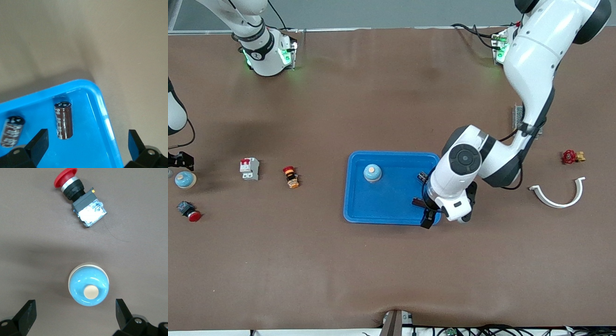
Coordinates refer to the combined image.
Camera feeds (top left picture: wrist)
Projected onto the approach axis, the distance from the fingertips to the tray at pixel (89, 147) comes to 11.0cm.
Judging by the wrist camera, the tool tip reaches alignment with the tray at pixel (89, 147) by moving down.
